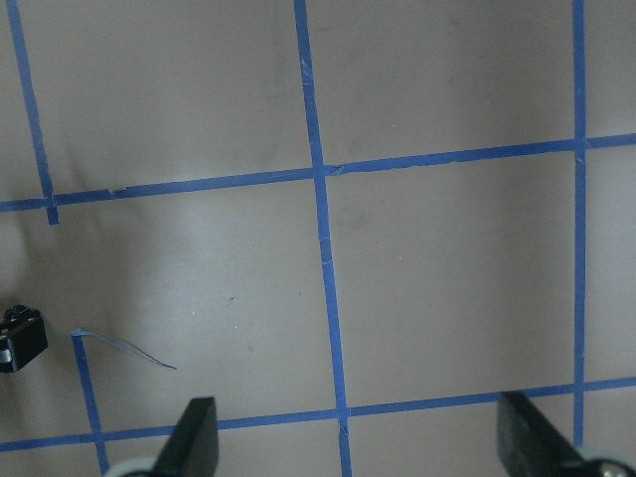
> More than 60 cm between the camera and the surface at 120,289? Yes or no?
No.
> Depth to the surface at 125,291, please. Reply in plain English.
The camera is 44.0 cm from the surface at 125,291.
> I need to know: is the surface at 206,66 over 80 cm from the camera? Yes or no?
No.
